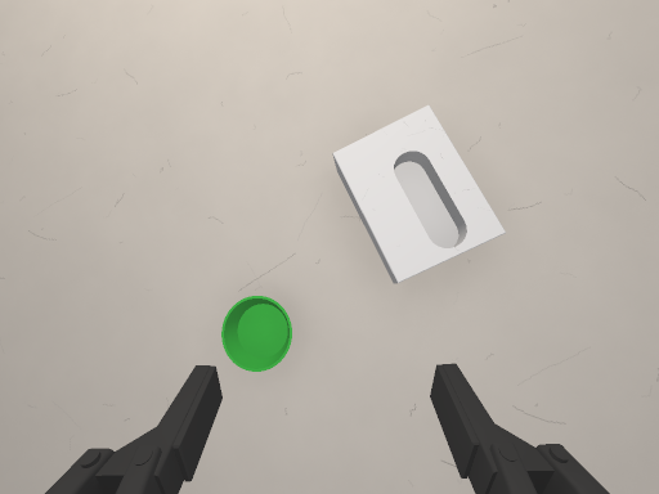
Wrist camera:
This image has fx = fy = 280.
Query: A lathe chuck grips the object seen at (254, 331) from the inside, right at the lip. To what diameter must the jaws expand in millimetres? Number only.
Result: 47
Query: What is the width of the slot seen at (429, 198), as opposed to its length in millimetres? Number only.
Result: 23
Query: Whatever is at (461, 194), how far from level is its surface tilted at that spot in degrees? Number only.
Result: 0
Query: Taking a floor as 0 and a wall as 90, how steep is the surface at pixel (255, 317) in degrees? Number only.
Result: 0
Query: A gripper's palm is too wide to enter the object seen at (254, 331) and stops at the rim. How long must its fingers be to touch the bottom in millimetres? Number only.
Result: 11
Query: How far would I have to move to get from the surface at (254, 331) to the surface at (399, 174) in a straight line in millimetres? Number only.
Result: 151
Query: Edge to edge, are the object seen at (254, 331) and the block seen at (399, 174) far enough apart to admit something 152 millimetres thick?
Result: no
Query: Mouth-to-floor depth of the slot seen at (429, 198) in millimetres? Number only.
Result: 16
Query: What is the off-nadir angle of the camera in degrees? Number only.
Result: 11
